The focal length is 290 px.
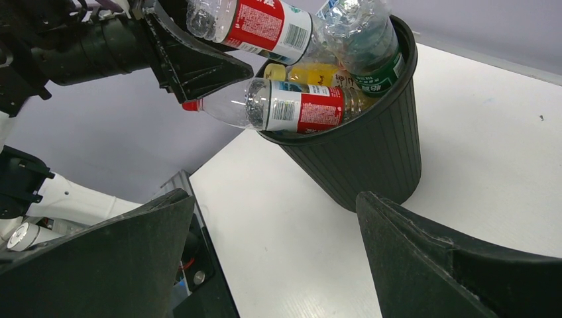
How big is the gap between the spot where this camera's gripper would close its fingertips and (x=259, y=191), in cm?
55.1

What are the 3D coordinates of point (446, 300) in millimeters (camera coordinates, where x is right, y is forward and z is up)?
(42, 71, -36)

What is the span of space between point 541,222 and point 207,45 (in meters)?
0.496

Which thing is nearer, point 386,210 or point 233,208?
point 386,210

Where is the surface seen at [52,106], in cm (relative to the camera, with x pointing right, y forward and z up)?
(-51.6, 64.6, 11.6)

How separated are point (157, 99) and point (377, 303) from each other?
0.670 meters

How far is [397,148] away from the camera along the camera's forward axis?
1.258ft

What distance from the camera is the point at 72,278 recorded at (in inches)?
2.46

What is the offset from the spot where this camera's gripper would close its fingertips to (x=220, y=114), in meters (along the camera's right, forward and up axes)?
(-0.066, 0.185, 0.068)

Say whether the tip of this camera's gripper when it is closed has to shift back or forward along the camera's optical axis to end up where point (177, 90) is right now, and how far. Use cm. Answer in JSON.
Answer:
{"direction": "forward", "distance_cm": 14.3}

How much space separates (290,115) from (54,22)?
0.244 metres

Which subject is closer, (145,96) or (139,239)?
(139,239)

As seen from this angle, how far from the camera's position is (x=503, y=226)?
414mm

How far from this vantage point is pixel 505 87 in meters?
0.533

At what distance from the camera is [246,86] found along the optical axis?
0.331m

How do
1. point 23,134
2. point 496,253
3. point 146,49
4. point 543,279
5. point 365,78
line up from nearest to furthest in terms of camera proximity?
point 543,279 < point 496,253 < point 146,49 < point 365,78 < point 23,134

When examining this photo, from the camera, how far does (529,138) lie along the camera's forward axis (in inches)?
18.18

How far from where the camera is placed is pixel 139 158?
2.660 ft

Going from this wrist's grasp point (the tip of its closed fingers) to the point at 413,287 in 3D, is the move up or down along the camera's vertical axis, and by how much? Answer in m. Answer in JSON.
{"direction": "down", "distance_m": 0.022}

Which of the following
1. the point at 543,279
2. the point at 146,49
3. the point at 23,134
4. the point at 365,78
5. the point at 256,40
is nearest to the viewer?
the point at 543,279

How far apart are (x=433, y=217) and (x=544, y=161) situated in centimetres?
18.2

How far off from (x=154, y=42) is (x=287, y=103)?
150 millimetres

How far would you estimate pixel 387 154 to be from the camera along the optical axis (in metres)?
0.379

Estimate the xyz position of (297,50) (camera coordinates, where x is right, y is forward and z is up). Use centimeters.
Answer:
(2.2, 32.0, 12.0)

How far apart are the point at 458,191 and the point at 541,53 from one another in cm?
30.8

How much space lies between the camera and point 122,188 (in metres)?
0.843

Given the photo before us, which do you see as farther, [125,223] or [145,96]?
[145,96]
